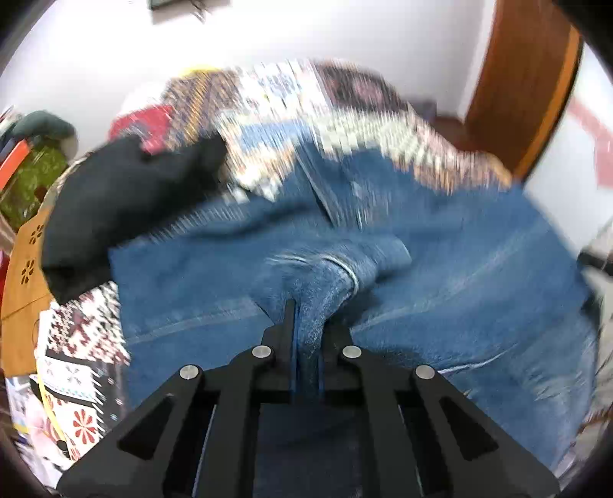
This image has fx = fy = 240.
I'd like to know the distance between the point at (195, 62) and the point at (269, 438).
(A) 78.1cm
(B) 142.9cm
B
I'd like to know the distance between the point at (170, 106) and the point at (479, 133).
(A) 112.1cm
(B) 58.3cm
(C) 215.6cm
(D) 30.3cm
C
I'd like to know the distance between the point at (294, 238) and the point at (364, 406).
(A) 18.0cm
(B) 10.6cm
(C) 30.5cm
A
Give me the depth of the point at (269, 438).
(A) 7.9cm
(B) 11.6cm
B
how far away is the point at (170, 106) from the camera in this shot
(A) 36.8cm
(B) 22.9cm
A
